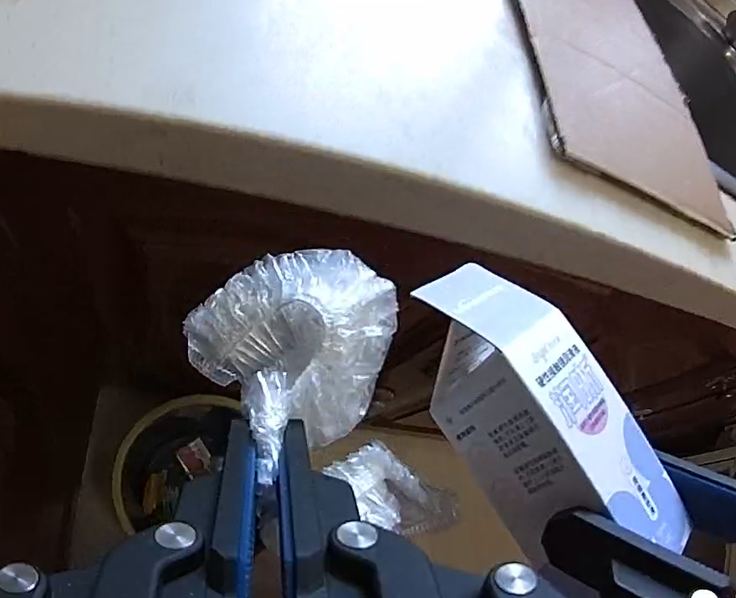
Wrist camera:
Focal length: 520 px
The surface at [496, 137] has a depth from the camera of 9.1 inches.
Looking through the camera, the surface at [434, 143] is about 8.4 inches away.
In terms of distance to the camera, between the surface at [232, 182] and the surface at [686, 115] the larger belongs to the surface at [686, 115].
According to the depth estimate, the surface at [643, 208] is 10.2 inches from the camera.
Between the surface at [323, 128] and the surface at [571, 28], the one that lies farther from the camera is the surface at [571, 28].
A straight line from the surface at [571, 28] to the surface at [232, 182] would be 10.5 inches long.
